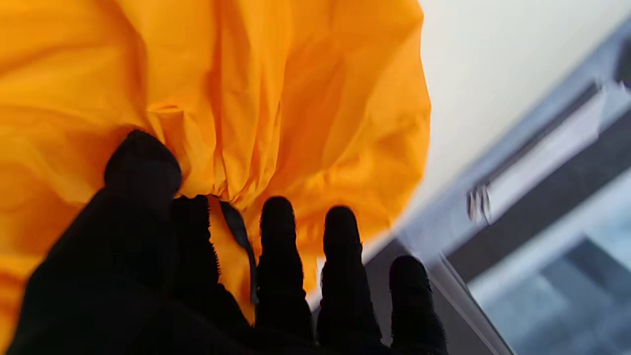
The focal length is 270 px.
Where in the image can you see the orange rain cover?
[276,98]

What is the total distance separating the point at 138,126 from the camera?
10.4 centimetres

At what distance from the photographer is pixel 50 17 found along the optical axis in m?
0.08

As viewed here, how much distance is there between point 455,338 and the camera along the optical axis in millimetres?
395
